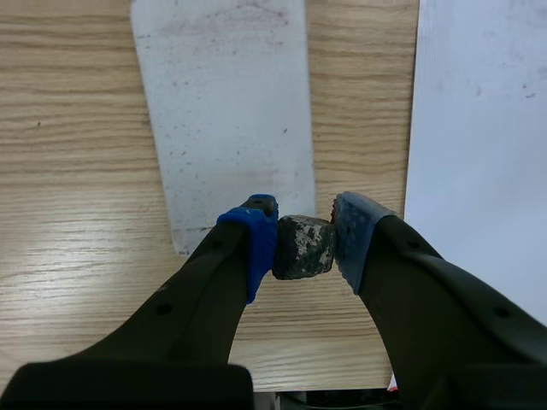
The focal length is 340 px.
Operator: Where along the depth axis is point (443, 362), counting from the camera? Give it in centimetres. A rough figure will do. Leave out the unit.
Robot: 8
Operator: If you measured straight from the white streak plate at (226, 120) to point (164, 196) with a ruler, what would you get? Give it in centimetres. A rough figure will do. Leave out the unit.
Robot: 4
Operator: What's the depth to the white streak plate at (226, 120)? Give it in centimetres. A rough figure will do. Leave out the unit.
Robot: 12
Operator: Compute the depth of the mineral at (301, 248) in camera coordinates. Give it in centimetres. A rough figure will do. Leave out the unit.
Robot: 12
